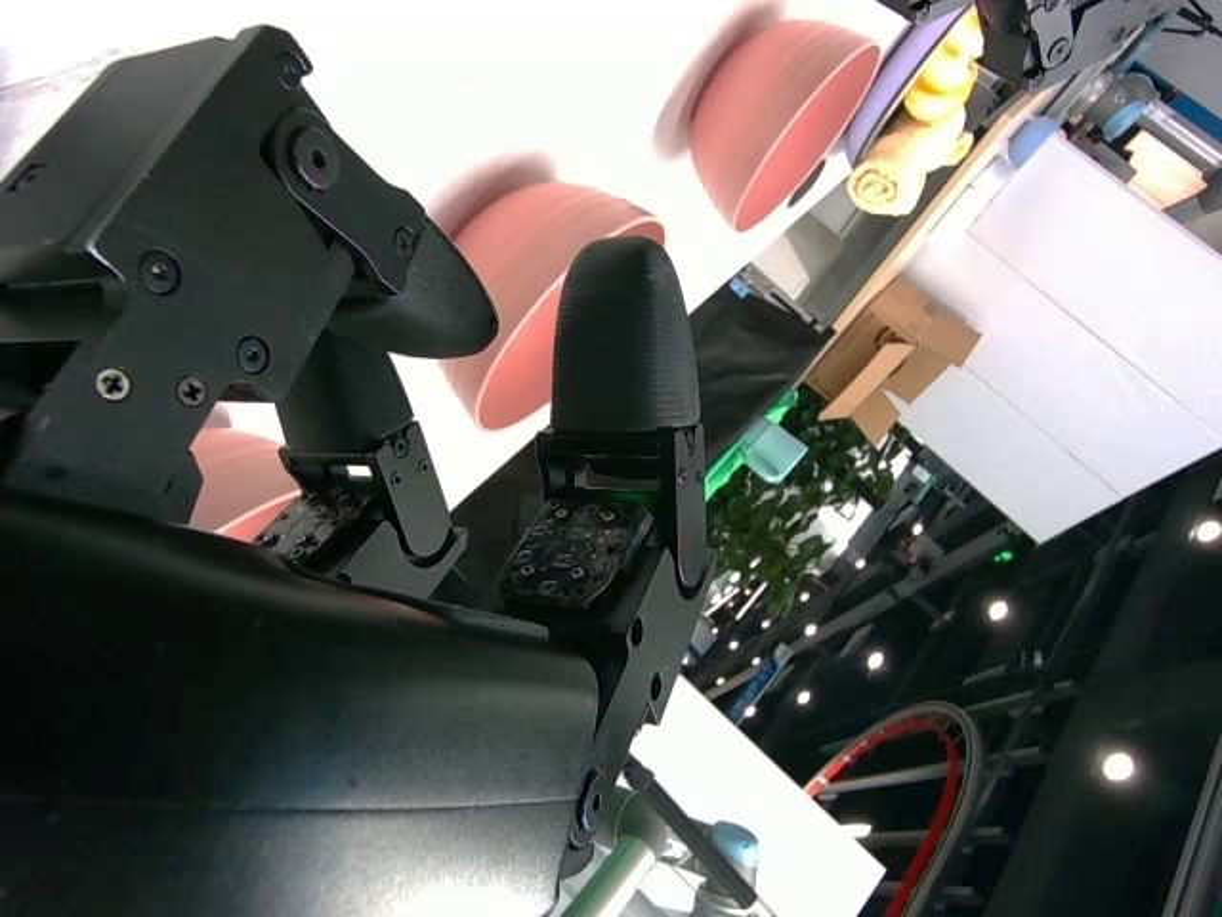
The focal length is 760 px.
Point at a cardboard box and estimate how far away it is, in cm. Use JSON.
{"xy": [905, 339], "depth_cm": 227.5}
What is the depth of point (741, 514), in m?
3.528
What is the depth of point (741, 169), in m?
0.391
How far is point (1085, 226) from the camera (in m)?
1.924
